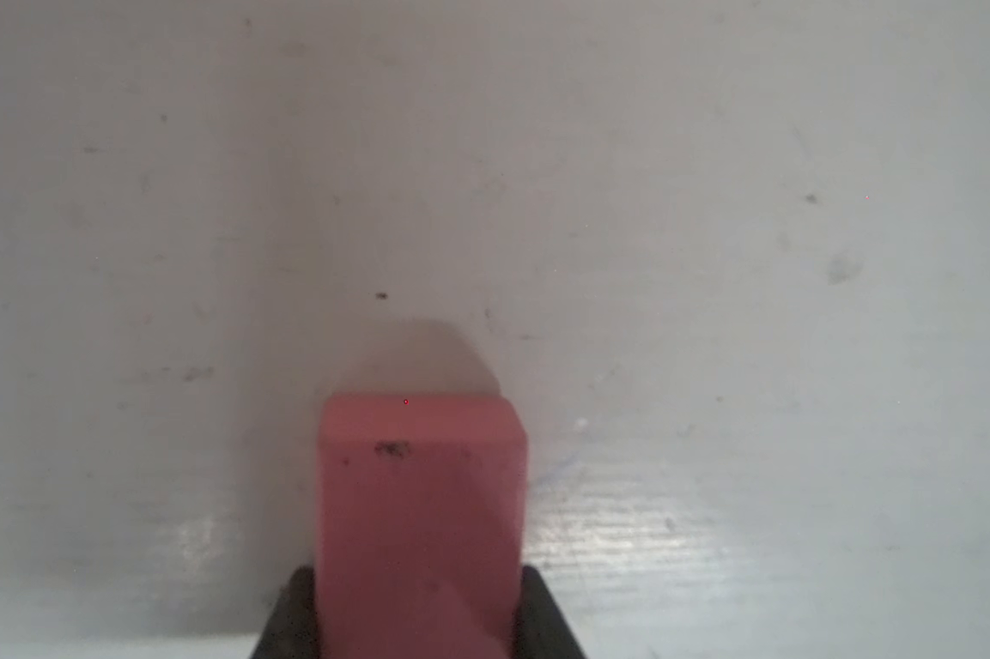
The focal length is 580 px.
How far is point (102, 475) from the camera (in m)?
0.087
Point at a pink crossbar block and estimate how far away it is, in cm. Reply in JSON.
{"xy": [424, 458], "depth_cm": 7.6}
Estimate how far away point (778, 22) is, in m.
0.079
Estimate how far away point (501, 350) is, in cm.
8.7
